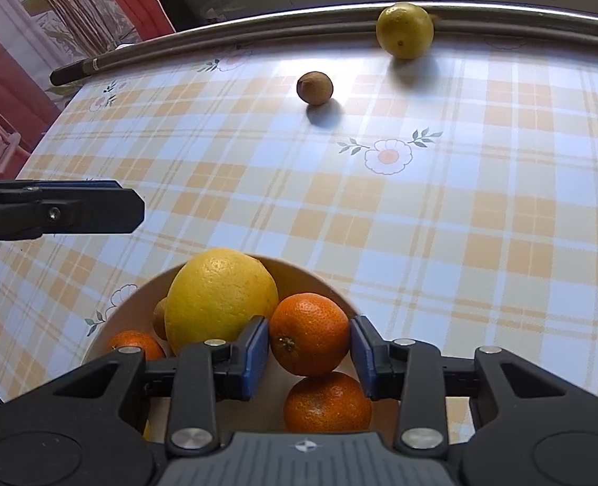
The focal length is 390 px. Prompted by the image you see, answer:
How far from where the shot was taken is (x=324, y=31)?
334 mm

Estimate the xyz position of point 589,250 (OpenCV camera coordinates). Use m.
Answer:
(0.154, 0.005, 0.167)

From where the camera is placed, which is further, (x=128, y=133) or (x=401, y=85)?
(x=128, y=133)

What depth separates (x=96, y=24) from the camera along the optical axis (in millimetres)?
750

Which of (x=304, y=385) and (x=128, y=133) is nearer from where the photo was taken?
(x=304, y=385)

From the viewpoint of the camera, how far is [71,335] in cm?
26.6

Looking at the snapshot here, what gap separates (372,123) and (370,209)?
2.83 inches

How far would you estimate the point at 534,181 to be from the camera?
198mm

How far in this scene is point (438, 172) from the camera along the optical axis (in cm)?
22.5

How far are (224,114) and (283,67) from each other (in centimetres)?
7.0

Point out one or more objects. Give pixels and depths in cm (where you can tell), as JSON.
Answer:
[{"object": "checked cloth", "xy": [519, 223], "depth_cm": 19.0}, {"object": "big yellow lemon", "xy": [222, 297], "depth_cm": 16.5}, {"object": "small brown fruit", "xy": [315, 88], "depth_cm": 27.6}, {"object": "metal rail", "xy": [571, 23], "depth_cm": 22.2}, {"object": "loose yellow citrus", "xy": [404, 30], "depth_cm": 25.9}, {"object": "small brownish fruit", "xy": [160, 319]}]

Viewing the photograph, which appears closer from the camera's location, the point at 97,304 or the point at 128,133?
the point at 97,304

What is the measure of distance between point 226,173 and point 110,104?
0.266 meters

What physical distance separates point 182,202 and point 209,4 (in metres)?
1.569

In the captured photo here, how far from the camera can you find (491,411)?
0.066 metres

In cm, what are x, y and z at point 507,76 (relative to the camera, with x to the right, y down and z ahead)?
(15.4, -12.2, 24.1)

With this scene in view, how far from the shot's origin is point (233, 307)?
16.4cm

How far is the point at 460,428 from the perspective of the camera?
144mm
